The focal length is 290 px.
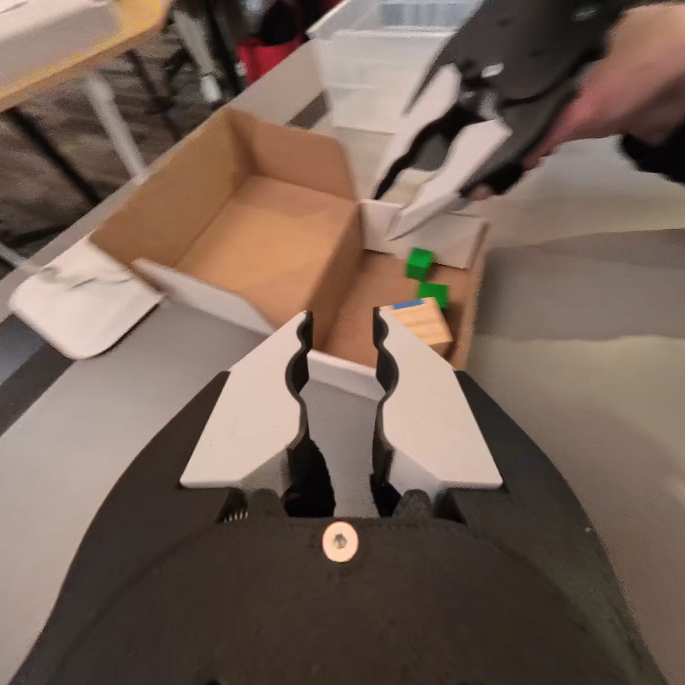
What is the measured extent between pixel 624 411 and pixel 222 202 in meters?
0.34

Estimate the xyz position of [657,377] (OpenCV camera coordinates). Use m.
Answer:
(0.226, 0.025, 0.207)

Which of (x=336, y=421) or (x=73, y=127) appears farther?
(x=73, y=127)

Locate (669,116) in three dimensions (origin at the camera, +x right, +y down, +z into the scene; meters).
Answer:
(0.212, -0.146, 0.186)

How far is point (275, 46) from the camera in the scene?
79.53 inches

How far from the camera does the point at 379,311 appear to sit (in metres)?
0.13

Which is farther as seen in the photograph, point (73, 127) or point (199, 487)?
point (73, 127)

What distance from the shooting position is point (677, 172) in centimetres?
21.0

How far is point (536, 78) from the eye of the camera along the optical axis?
157mm

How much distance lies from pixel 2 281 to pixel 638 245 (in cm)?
66.8

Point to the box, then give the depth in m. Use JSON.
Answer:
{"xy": [344, 370], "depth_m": 0.187}

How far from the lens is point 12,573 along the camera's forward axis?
19.0 centimetres

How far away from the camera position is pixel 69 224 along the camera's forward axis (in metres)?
1.68

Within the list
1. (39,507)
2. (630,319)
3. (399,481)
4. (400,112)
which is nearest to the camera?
(399,481)

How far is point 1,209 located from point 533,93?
114.83 inches

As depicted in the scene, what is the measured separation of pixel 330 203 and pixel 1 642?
36.5cm

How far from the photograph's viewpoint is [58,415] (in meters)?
0.24

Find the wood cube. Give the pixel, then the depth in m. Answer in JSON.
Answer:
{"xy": [422, 322], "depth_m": 0.203}

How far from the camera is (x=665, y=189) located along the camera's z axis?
29.4 centimetres
